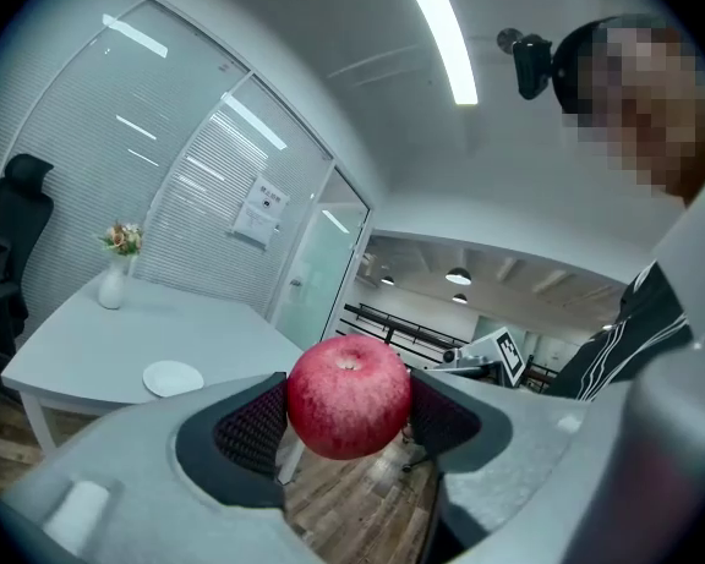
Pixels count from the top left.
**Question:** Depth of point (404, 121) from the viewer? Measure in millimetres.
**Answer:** 2066

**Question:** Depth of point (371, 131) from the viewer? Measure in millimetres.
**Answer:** 2112

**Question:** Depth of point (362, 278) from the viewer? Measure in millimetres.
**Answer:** 6673

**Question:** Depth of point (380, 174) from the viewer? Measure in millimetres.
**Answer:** 2459

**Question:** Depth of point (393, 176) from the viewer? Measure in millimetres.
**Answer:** 2727

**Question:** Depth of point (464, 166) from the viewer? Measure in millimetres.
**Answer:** 2108

